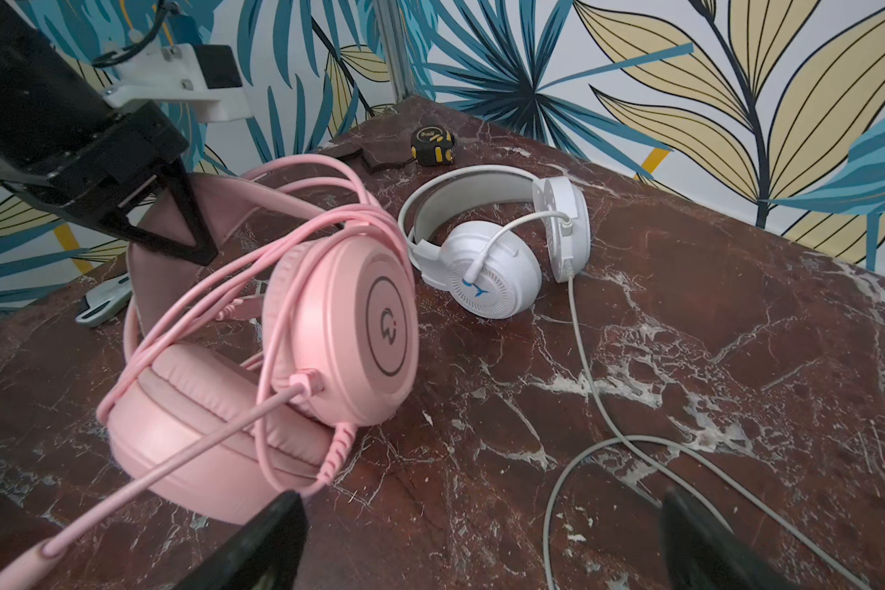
Which has the lower depth value, the pink over-ear headset at column 336, row 309 or the white headset at column 482, row 266? Answer in a sentence. That's the pink over-ear headset.
I need the actual distance from the white headset at column 482, row 266 to the yellow tape measure at column 432, row 142, not the on-screen one. Use inches. A rough figure will do. Tell me briefly. 12 inches
The yellow tape measure less wide than 2 inches? (yes/no) no
